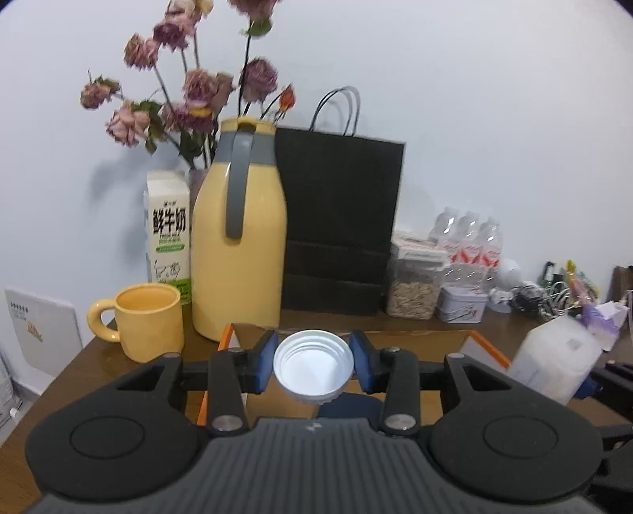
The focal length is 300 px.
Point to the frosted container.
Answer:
[554,358]

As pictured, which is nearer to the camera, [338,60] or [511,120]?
[338,60]

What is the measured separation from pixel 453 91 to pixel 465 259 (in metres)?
0.400

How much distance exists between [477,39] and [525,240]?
55.7cm

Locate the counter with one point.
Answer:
(79,367)

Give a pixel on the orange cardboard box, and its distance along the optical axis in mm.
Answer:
(480, 348), 342 mm

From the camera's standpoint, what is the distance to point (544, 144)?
1.913 ft

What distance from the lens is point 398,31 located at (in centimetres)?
50.1

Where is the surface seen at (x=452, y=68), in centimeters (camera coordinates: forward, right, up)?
(52.9, 32.6, 46.2)

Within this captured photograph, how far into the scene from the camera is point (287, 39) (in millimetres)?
503

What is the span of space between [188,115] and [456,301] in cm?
58.2

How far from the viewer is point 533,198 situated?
628 mm

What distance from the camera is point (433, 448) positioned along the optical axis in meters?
0.049

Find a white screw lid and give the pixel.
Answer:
[312, 369]

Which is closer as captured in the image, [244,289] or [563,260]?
[244,289]

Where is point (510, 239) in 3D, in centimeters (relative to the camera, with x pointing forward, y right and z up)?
(65.9, 51.9, 6.7)

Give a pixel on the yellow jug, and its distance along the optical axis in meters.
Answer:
(239, 253), 0.369 meters

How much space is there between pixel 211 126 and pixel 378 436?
456mm

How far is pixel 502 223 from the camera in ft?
2.119

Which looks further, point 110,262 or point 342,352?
point 110,262

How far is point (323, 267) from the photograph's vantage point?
53.5 cm

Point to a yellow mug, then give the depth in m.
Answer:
(148, 322), 0.310 m

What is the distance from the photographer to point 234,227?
13.37 inches
